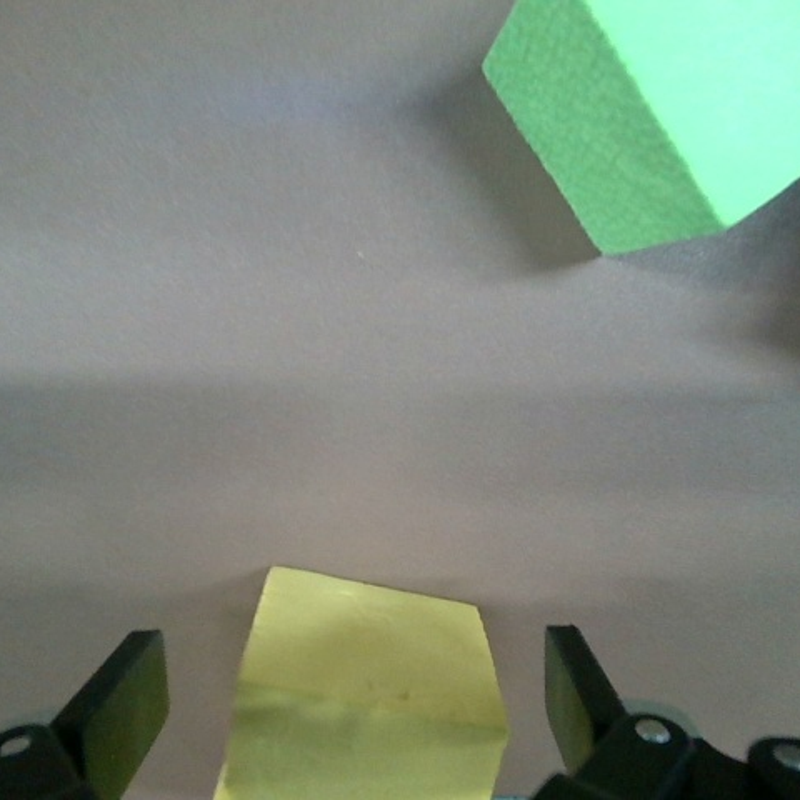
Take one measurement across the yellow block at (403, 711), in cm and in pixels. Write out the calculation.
Actual size ~ 5.8 cm
Edges: (239, 681), (506, 731)
Apparent size = sqrt((506 - 239)**2 + (731 - 681)**2) = 272 px
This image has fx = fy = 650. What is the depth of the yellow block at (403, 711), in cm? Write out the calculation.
Distance from the camera = focal length * actual size / apparent size = 650 * 5.8 / 272 = 13.9 cm
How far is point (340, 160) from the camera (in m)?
0.174
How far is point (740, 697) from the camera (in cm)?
20.5
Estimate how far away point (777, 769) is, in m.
0.093
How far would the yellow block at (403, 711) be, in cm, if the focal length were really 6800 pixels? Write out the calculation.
Distance from the camera = focal length * actual size / apparent size = 6800 * 5.8 / 272 = 145.0 cm
